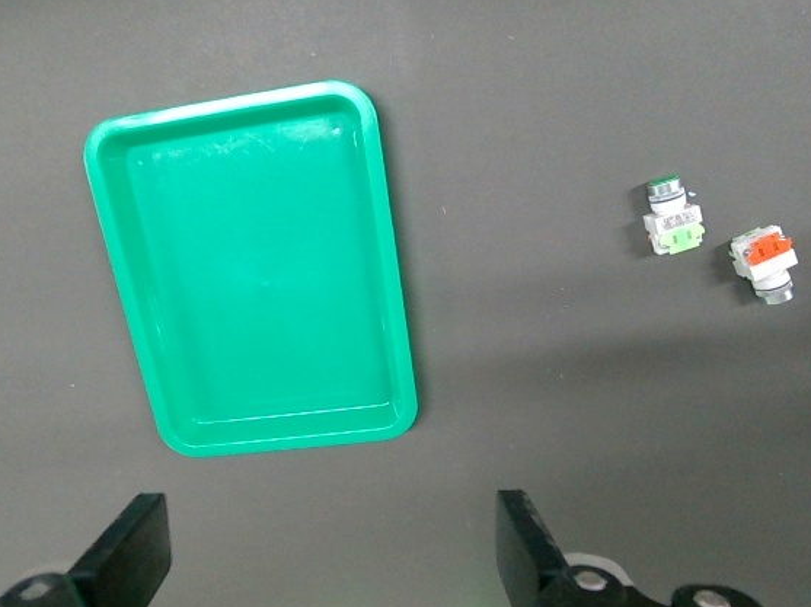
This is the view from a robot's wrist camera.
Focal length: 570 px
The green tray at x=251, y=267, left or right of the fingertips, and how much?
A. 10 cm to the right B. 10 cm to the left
B.
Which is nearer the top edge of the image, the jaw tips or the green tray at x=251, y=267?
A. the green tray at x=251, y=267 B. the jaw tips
A.
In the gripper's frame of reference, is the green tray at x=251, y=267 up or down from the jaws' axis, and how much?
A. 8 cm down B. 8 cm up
B.
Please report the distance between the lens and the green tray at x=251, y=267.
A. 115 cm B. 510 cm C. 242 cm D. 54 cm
D.
